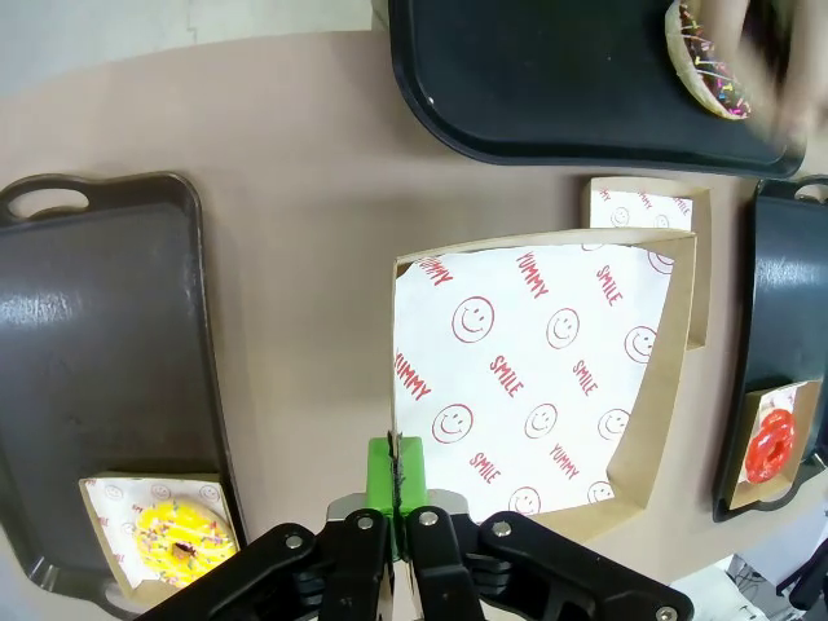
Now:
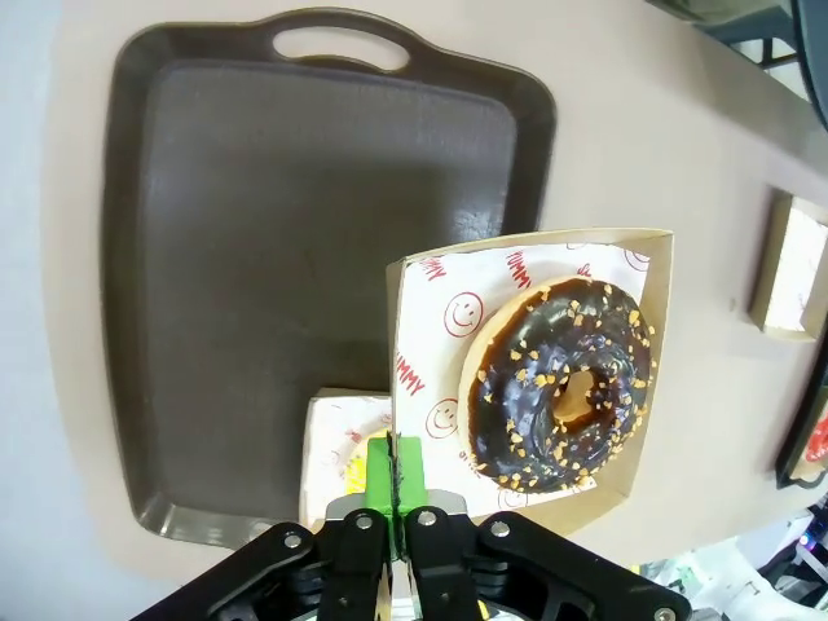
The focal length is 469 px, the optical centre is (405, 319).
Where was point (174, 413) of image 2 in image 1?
[29, 494]
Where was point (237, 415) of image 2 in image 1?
[65, 495]
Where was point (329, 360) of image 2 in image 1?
[106, 448]
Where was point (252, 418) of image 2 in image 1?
[75, 497]
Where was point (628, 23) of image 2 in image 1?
[298, 65]
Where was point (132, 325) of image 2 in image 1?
out of view
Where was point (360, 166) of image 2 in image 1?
[81, 290]
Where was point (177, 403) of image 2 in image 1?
[28, 486]
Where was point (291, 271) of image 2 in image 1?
[61, 381]
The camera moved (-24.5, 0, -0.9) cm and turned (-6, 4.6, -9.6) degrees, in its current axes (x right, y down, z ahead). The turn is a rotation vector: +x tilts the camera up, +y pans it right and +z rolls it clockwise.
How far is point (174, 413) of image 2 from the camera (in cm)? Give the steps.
Match in image 1: (29, 494)
Lens distortion: too large to triangulate
Depth by eye: about 32.7 cm
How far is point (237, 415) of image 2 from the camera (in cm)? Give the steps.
Match in image 1: (65, 495)
Lens distortion: too large to triangulate
Depth by eye: about 33.7 cm
